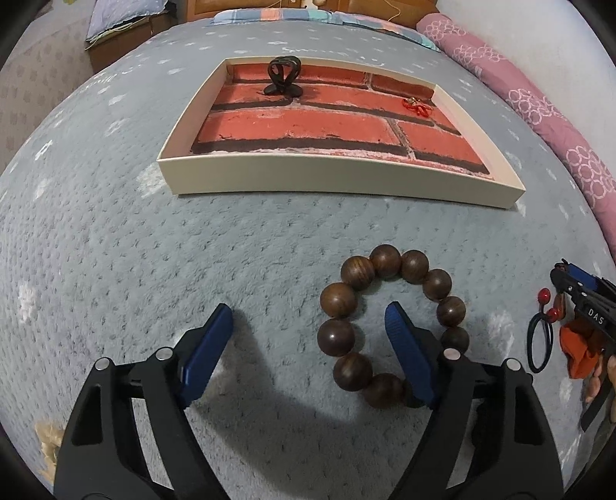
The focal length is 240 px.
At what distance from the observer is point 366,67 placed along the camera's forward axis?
0.887 ft

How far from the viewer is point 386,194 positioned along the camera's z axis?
172 mm

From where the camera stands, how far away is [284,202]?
161 mm

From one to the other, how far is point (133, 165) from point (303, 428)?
0.243 metres

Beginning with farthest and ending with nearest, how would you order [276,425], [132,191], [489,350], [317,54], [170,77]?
[317,54]
[170,77]
[132,191]
[489,350]
[276,425]

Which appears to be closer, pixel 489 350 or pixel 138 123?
pixel 489 350

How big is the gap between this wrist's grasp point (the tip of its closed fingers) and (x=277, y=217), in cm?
6.1

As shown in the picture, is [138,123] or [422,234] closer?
[422,234]

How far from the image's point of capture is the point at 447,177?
6.03 inches

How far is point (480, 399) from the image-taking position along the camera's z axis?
9.9cm

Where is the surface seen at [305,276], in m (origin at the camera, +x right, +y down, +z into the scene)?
(-0.002, 0.018, 0.135)

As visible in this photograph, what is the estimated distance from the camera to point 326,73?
0.910 ft

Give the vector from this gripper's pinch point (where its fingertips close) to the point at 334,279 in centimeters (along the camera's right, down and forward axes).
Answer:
(1.5, -1.5, 0.5)

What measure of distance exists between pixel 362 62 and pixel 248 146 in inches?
16.17

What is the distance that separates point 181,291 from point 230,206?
6.5 centimetres

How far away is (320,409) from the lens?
0.323 ft

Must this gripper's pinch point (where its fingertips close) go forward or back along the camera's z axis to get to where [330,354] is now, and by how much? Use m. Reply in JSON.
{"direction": "back", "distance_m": 0.025}

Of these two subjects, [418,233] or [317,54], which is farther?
[317,54]

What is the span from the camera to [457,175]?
15.2cm

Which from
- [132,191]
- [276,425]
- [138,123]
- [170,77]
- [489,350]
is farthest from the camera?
[170,77]

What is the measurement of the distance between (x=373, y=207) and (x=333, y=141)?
0.254ft

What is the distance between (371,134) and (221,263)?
18.6 cm

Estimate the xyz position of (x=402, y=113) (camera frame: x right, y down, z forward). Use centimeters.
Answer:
(12.2, -17.0, 25.7)

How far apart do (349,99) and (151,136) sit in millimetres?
236

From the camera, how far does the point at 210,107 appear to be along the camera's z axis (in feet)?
0.705

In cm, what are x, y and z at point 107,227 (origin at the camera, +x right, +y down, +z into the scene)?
(-15.3, -1.3, 13.4)

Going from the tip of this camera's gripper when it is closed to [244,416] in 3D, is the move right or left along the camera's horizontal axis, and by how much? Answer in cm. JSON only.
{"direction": "left", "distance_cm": 3.2}
